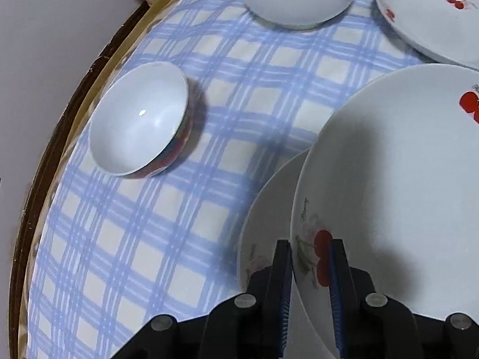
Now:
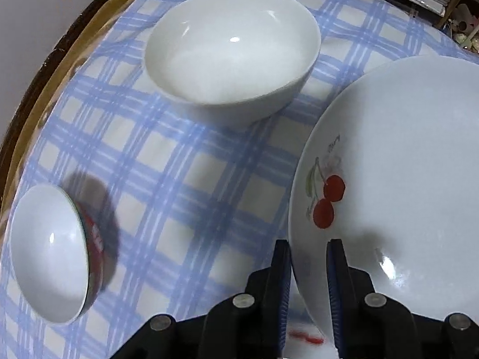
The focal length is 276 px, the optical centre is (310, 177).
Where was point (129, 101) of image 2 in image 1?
[215, 27]
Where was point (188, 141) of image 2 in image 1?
[270, 42]
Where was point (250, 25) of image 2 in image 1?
out of view
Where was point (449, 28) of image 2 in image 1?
hidden
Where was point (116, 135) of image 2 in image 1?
[206, 47]
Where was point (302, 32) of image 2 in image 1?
out of view
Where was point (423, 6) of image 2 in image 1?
out of view
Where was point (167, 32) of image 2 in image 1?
out of view
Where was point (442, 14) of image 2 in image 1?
out of view
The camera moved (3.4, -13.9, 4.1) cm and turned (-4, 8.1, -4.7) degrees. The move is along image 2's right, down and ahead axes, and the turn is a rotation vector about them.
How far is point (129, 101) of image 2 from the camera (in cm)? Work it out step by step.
Same point in image 1: (215, 27)
Lens distortion: too large to triangulate
Depth ≈ 21.2 cm
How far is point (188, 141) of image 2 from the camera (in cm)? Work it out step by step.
Same point in image 1: (270, 42)
Lens distortion: too large to triangulate
Depth ≈ 21.0 cm
